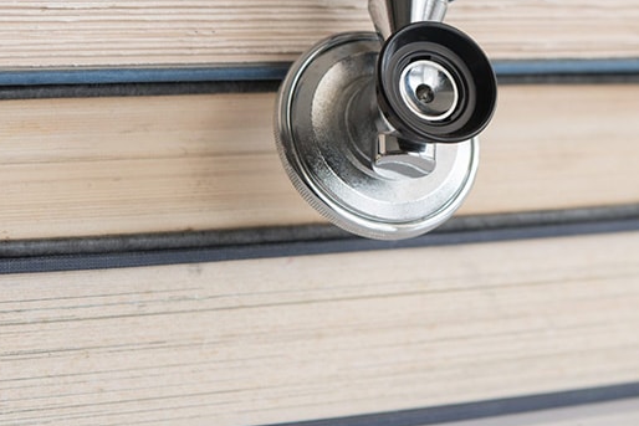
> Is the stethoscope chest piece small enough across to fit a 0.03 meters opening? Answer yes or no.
No.
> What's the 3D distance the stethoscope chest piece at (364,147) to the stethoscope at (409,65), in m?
0.025
